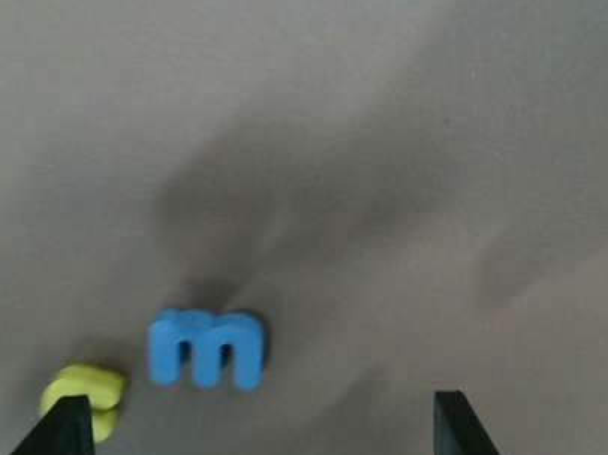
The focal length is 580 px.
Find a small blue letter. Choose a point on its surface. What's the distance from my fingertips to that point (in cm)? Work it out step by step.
Where the fingertips would meet: at (264, 402), depth ≈ 16.4 cm
Small blue letter: at (195, 330), depth ≈ 18.7 cm
Forward = object depth - fingertip depth = 18.7 - 16.4 = 2.3 cm
Right of the fingertips ≈ -2.4 cm
Down from the fingertips ≈ -1.5 cm
Straight-line distance = √(forward² + right² + down²) = √(2.3² + (-2.4)² + (-1.5)²) = 3.6 cm
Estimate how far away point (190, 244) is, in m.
0.186
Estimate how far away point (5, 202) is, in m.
0.182
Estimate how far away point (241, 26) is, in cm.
16.7
